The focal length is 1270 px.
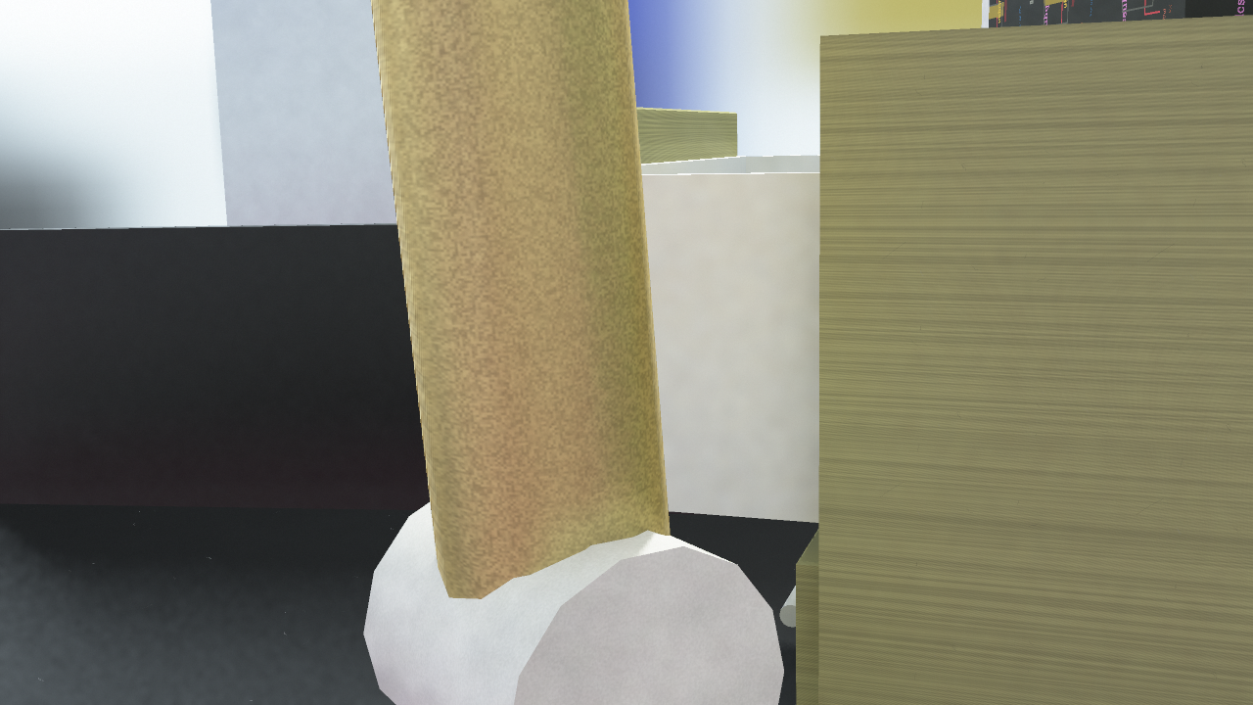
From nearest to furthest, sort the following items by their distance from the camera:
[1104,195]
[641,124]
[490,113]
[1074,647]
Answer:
[490,113]
[1104,195]
[1074,647]
[641,124]

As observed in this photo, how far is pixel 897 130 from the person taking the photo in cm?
39.6

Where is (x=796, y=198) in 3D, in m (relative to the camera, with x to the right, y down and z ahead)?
(0.057, -0.052, 0.430)

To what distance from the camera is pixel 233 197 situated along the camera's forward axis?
10.253 ft

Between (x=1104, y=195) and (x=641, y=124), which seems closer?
(x=1104, y=195)

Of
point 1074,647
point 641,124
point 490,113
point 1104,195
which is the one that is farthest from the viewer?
point 641,124

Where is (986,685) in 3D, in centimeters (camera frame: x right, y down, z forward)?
(11.7, 10.9, 41.5)

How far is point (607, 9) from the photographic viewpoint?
1.010ft

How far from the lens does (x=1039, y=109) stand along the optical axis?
15.02 inches

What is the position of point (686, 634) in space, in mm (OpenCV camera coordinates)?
(15, 72, 324)

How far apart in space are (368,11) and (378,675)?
2831 millimetres

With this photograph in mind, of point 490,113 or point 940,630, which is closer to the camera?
point 490,113

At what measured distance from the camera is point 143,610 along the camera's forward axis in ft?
2.858

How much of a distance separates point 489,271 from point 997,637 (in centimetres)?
21.7

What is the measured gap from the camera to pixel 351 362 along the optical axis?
1.237 m

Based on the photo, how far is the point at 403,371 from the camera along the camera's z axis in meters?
1.232

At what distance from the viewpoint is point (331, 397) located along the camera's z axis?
124.5 cm

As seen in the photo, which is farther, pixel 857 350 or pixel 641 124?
pixel 641 124

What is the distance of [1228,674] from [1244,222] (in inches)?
5.43

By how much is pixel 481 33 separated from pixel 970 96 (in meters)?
0.167

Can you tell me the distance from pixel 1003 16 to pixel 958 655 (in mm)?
310

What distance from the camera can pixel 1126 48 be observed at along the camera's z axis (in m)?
0.371

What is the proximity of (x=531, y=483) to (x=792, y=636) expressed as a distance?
1.708 feet
